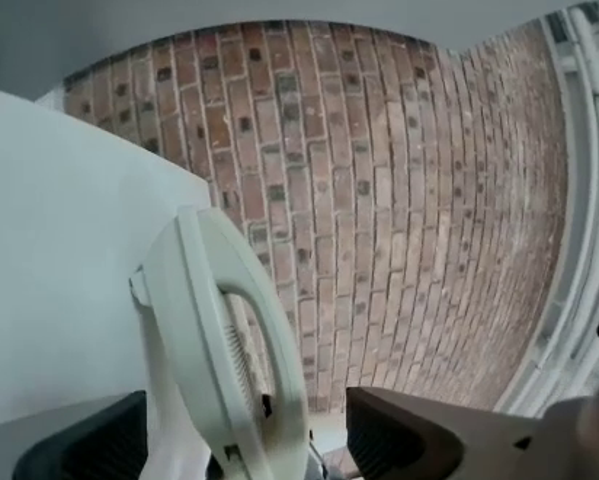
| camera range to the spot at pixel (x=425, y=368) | 817 millimetres |
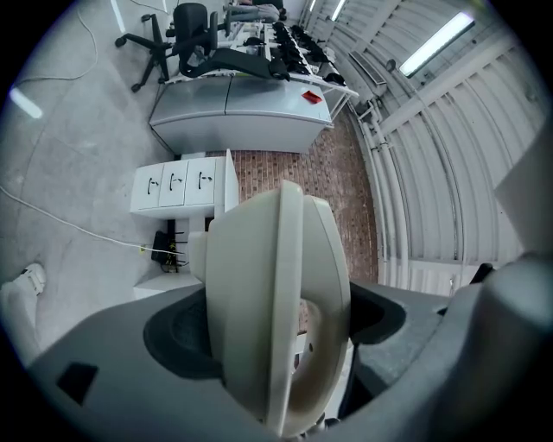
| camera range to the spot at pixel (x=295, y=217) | 73 millimetres |
